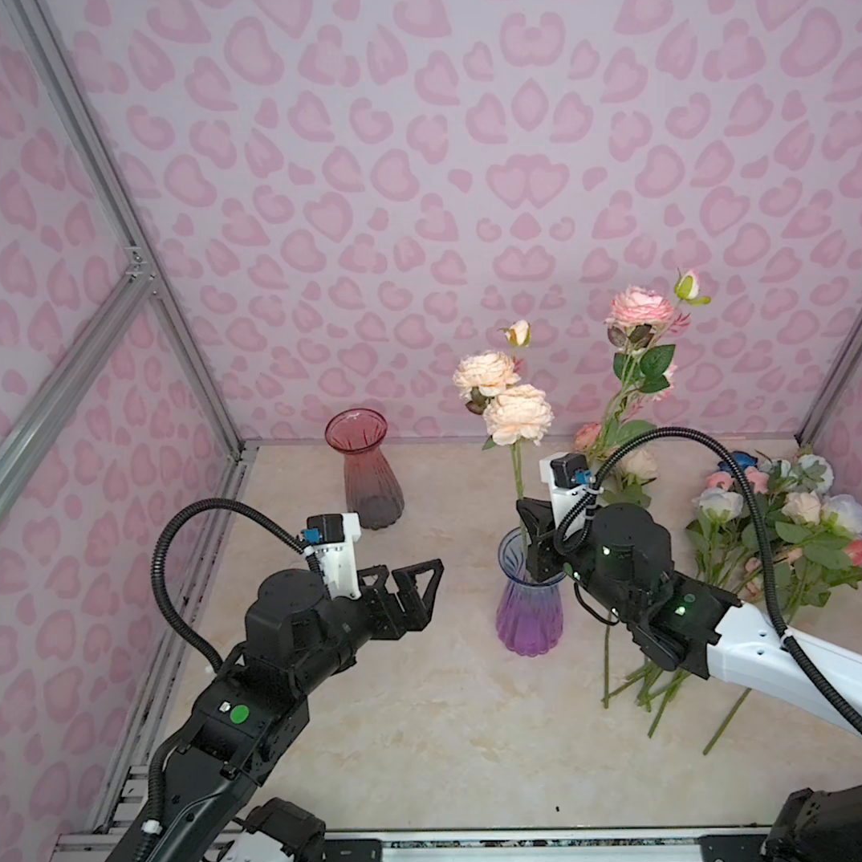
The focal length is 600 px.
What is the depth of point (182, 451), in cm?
109.6
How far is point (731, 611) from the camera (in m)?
0.556
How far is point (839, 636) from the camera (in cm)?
97.2
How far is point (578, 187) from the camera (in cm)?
89.8
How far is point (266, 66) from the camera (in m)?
0.780
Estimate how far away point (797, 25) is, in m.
0.753
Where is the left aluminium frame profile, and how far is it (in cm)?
(129, 290), 89.3 cm
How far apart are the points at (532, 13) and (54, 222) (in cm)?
66.8
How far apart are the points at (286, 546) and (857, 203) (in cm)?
95.3
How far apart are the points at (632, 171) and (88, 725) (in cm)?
111.0
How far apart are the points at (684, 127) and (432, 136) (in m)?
0.352
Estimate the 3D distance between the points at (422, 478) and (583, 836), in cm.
67.2
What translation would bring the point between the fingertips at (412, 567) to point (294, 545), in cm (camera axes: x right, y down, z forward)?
-10.4, -3.7, -11.1
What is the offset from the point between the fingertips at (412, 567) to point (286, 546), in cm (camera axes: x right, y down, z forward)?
-11.1, -3.7, -11.7
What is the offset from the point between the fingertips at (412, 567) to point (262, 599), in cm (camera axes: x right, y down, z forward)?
-10.3, 0.2, -20.0
